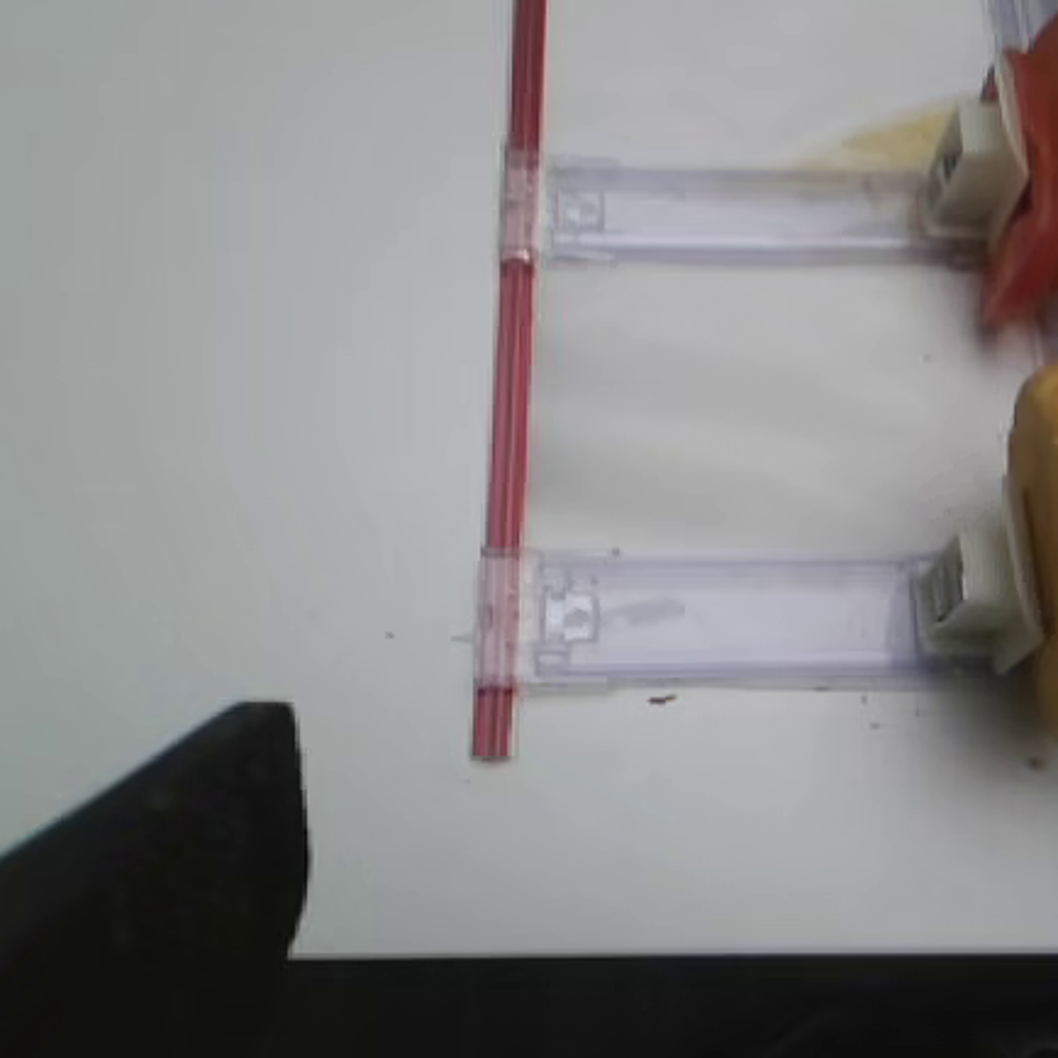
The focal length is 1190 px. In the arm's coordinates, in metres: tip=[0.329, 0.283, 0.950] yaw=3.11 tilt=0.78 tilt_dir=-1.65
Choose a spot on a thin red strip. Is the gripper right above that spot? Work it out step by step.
Thin red strip: pixel (525, 115)
Going straight down, the gripper lands at: (645, 918)
Error right in the image ~ -0.042 m
Error up in the image ~ 0.251 m
Image right, in the arm's axes = (cos(yaw), sin(yaw)) = (cos(3.11), sin(3.11)) = (-1.000, 0.032)
Image up, in the arm's axes = (-sin(yaw), cos(yaw)) = (-0.032, -1.000)
Move = error right * image right + error up * image up = -0.042 * (-1.000, 0.032) + 0.251 * (-0.032, -1.000) = (0.034, -0.252) m
New position = tip + move = (0.329, 0.283) + (0.034, -0.252) = (0.363, 0.031) m
Distance to move = sqrt(0.034**2 + (-0.252)**2) = 0.254 m
Lined up (within 0.02 m)? 0.254 >= 0.02, so no
